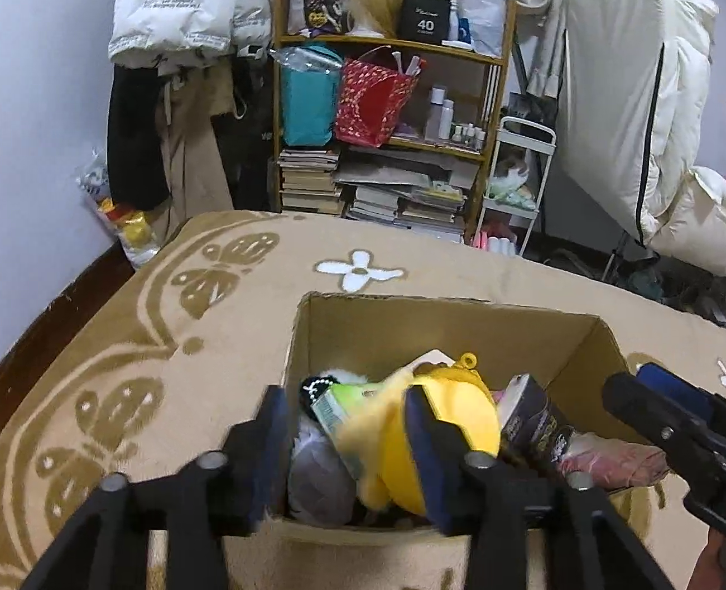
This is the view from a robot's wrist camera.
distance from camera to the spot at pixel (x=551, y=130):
85cm.
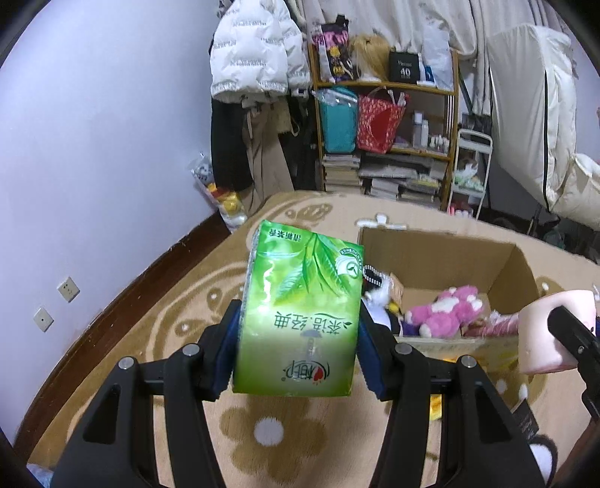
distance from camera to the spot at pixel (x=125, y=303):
88cm.
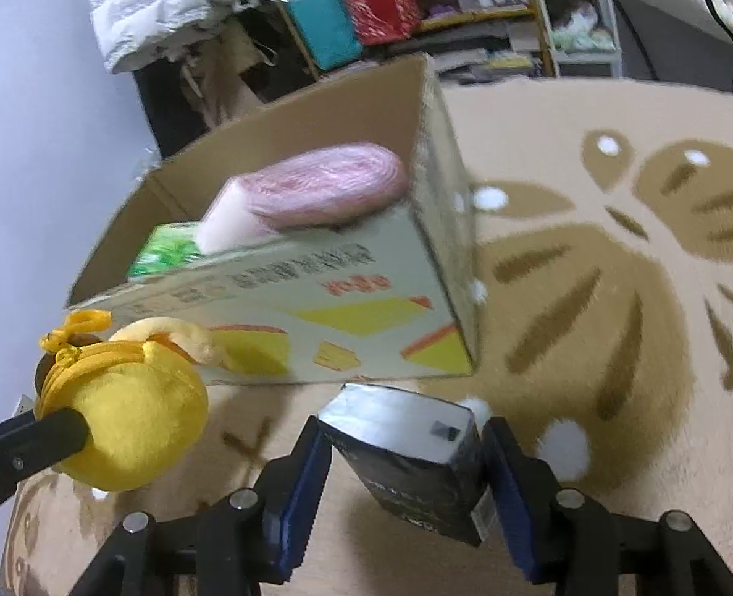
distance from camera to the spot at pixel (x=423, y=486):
10cm.
